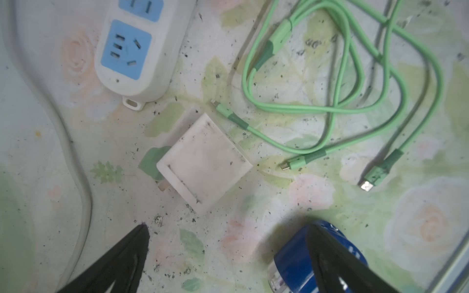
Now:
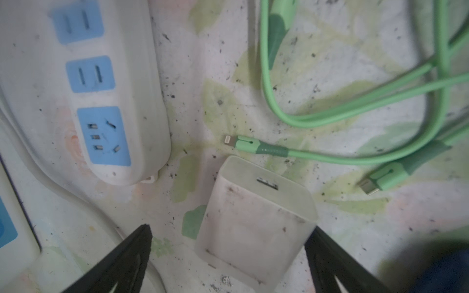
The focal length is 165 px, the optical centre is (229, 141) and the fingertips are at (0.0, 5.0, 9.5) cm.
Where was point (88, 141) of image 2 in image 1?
[109, 46]
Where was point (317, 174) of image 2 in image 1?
[259, 150]
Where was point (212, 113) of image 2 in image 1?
[209, 81]
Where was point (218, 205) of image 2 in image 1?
[195, 133]
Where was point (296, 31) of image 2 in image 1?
[277, 58]
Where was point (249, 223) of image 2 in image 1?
[210, 152]
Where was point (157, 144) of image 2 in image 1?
[162, 78]
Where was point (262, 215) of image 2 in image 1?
[221, 149]
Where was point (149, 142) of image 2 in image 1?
[159, 72]
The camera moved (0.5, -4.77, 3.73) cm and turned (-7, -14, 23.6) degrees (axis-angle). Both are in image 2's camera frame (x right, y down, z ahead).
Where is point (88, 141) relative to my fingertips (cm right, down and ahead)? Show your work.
Match in image 1: (109, 46)
Lens distortion: small, but non-square pixels can throw off triangulation
Estimated depth ≈ 10.4 cm
Right of the camera = (x − centre x) × depth / focal length = (88 − 229) × 10.4 / 165 = -8.9 cm
Down from the camera = (y − centre y) × depth / focal length = (141 − 141) × 10.4 / 165 = 0.0 cm
Offset = (right, down, depth) − fingertips = (-8.9, 0.0, 10.4) − (0.0, 5.0, 9.5) = (-8.9, -5.0, 0.9) cm
Would the fingertips close on that exact spot? no
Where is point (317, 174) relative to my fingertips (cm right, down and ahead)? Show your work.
Match in image 1: (259, 150)
Lens distortion: small
With the camera's turn undone = (259, 150) rotated by (7, 14, -23.6) degrees = (300, 108)
Shift in y = 108 − 174 = -66 px
Pixels from centre = 108 − 141 = -33 px
Depth = (focal length × move down − pixels from centre × move ahead) / shift = (165 × (-4.77) − (-33) × 3.73) / (-66) = (-787.05 − (-123.09)) / (-66) = -663.96 / (-66) = 10.1 cm
Right of the camera = (x − centre x) × depth / focal length = (317 − 229) × 10.1 / 165 = 5.4 cm
Down from the camera = (y − centre y) × depth / focal length = (174 − 141) × 10.1 / 165 = 2.0 cm
Offset = (right, down, depth) − fingertips = (5.4, 2.0, 10.1) − (0.0, 5.0, 9.5) = (5.4, -3.0, 0.6) cm
Would the fingertips close on that exact spot? no
